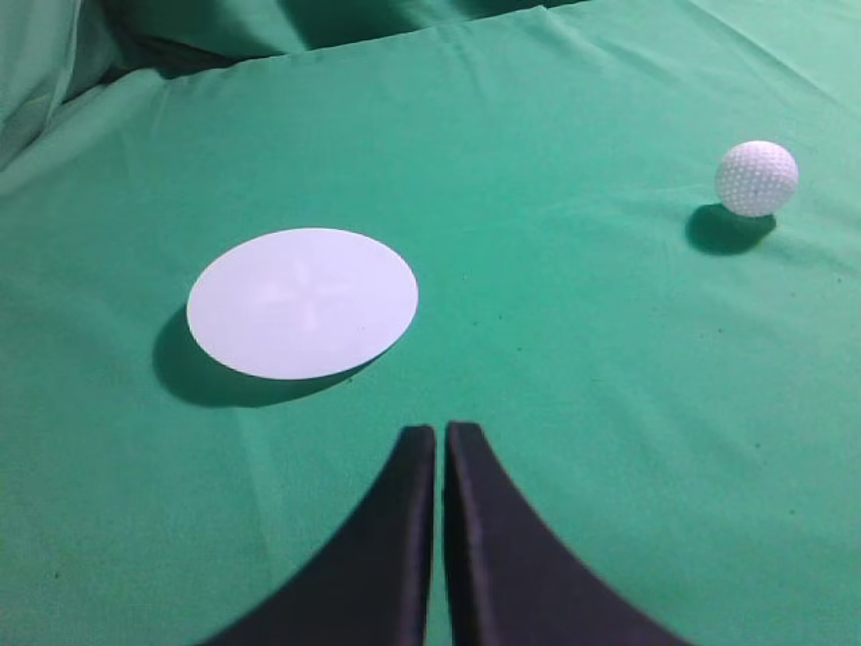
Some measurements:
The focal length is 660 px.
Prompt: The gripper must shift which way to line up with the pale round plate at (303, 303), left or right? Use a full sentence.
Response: Horizontally, the pale round plate at (303, 303) is offset from the gripper to the left.

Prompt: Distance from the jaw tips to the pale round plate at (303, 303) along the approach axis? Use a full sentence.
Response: The along-axis distance from the fingertips to the pale round plate at (303, 303) works out to 22.6 cm.

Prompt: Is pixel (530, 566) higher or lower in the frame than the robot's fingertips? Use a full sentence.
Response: In the frame, pixel (530, 566) appears lower than the robot's fingertips.

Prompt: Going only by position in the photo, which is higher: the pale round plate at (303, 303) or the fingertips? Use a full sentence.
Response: The pale round plate at (303, 303) is higher in the photo.

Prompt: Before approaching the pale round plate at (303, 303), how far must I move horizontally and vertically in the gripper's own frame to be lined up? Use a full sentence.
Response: The in-plane displacement from the gripper axis to the pale round plate at (303, 303) amounts to 7.1 cm left and 5.5 cm down.

